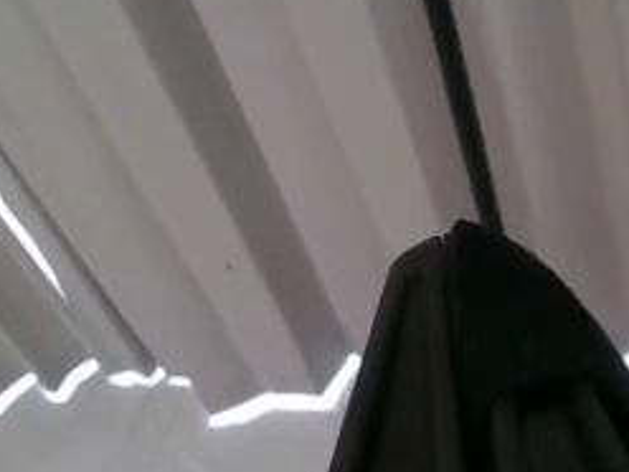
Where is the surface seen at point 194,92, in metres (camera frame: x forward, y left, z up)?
(1.346, 0.190, 0.224)

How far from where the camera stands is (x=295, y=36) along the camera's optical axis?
1220 millimetres

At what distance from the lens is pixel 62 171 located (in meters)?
1.531

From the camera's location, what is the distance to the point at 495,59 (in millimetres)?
1188

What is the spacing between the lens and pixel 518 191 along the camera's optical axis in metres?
1.313

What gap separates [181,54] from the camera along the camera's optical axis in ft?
4.291

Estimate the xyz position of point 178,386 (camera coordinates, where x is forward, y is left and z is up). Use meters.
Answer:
(1.858, 0.302, -0.341)

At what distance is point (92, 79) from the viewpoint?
1.346 meters

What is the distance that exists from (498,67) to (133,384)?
3.792 ft

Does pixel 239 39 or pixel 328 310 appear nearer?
pixel 239 39

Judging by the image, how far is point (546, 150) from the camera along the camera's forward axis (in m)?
1.255

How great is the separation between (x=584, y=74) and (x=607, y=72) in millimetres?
33

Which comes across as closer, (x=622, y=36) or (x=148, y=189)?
(x=622, y=36)

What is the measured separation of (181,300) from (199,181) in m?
0.319

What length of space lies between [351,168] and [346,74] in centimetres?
17.6

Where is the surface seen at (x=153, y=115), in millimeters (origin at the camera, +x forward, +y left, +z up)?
(1369, 258, 191)

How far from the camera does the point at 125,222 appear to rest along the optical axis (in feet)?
5.115

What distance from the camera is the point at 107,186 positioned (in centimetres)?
151.6

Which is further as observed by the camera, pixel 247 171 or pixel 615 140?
pixel 247 171

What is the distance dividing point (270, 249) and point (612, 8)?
2.378 ft

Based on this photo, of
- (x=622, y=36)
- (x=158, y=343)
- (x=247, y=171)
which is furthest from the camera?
(x=158, y=343)

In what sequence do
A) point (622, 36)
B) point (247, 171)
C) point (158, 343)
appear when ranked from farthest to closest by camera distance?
1. point (158, 343)
2. point (247, 171)
3. point (622, 36)

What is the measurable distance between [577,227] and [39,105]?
91.9cm
